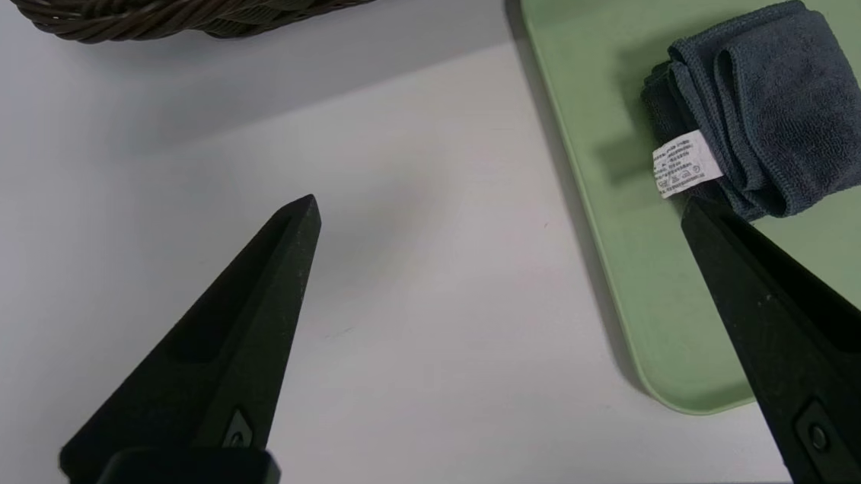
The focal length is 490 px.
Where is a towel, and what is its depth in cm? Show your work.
Position in the image: (769, 102)
Opposite edges: (720, 24), (800, 211)
Apparent span = √((800 − 720)² + (211 − 24)²) = 203 px
Physical span ≈ 9.7 cm
Distance = focal length × physical span / apparent span = 490 × 9.7 / 203 = 23.4 cm
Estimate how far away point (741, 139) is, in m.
0.234
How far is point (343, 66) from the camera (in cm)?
28.2
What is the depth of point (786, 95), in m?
0.230
